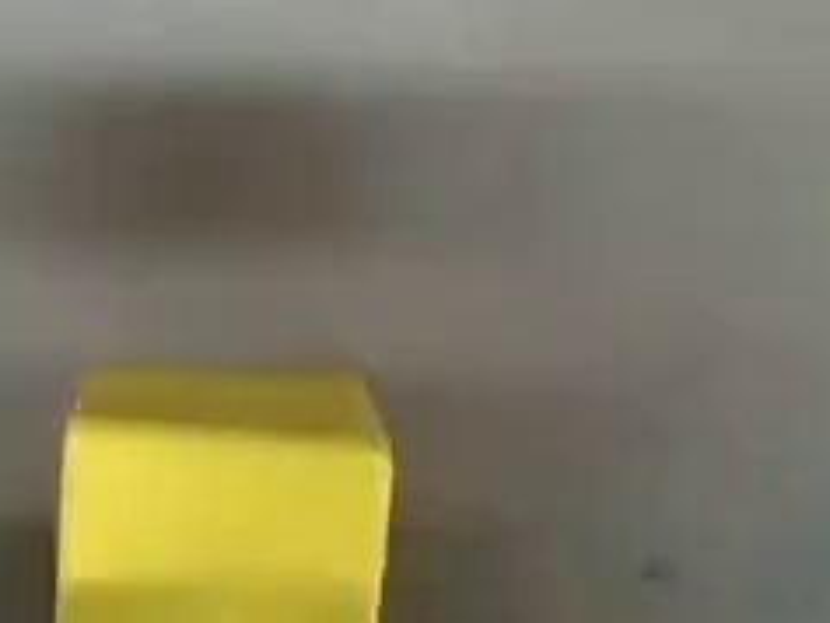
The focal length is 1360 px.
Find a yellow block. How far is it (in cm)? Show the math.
Pixel: (225, 498)
Edge pixels: (62, 547), (384, 561)
Span in the image = √((384 − 62)² + (561 − 547)²) = 322 px
Actual span ≈ 4.9 cm
Distance = focal length × actual span ÷ span in the image = 1360 × 4.9 ÷ 322 = 20.7 cm
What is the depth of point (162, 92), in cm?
23.9
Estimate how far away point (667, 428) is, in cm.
25.6
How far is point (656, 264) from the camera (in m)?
0.250
